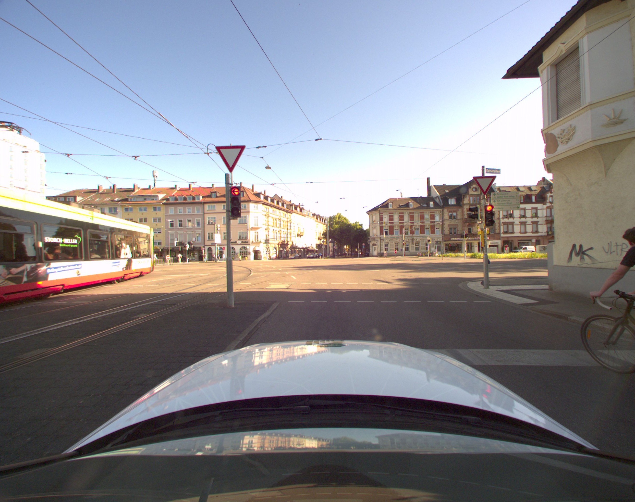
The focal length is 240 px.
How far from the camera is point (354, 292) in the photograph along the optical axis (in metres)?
8.53

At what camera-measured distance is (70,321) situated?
5186 millimetres

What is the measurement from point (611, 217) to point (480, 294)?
12.0 ft

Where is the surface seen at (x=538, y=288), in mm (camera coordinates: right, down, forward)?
(7448, 1309, 8181)

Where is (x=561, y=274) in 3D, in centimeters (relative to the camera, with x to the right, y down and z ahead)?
(732, 74, 727)

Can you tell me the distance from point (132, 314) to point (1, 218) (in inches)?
180

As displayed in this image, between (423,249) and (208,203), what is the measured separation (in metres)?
53.5

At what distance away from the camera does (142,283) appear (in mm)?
11677

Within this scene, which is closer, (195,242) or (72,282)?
(72,282)

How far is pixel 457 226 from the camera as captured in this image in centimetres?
5730

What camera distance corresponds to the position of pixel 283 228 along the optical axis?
71512mm

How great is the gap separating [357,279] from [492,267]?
1194 centimetres

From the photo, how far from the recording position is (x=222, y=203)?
58238 millimetres

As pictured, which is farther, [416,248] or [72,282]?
[416,248]

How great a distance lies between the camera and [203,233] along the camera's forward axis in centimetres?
5819

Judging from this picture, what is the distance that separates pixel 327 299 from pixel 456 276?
28.9ft

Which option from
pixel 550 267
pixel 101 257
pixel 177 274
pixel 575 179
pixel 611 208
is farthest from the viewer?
pixel 177 274

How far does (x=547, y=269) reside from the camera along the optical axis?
770cm

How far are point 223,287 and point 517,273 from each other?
15819 mm

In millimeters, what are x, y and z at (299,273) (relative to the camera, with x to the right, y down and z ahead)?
(-1482, 1520, 15273)

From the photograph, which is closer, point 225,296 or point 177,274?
point 225,296

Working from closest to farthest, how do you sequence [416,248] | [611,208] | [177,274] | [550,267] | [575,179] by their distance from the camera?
[611,208]
[575,179]
[550,267]
[177,274]
[416,248]

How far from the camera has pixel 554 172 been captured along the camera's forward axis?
7493 millimetres
